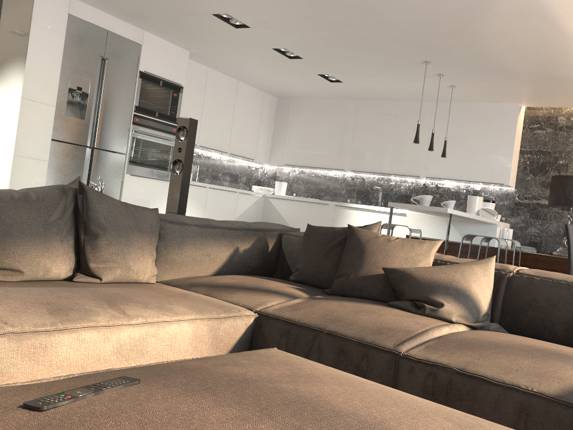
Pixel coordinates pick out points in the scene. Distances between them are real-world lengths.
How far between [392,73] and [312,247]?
13.2ft

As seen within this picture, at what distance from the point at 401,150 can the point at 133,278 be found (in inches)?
229

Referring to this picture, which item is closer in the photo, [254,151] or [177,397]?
[177,397]

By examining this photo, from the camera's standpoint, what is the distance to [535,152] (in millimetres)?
6985

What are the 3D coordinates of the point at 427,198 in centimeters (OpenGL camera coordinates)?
(141, 16, -558)

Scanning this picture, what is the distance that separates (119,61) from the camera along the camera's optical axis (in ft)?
19.9

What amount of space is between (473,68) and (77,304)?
4.95 metres

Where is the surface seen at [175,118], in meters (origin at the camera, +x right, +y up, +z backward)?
(-1.28, 1.12, -6.81)

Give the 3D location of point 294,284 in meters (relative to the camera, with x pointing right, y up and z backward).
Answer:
(0.04, -0.33, -2.73)

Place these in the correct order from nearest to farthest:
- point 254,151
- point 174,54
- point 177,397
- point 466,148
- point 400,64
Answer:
point 177,397, point 400,64, point 174,54, point 466,148, point 254,151

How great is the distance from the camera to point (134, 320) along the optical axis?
187cm

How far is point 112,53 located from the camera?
236 inches

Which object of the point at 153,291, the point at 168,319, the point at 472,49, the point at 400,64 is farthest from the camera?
the point at 400,64

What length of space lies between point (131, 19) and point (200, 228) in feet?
12.4

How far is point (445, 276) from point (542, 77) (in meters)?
4.16

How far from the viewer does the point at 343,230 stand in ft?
9.57

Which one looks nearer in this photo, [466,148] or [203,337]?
[203,337]

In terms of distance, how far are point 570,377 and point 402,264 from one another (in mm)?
1055

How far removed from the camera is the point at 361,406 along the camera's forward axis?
1075 mm

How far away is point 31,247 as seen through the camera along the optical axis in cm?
212

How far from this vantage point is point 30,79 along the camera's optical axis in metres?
5.33

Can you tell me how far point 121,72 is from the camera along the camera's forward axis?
6.11m

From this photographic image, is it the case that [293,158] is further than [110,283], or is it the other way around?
[293,158]
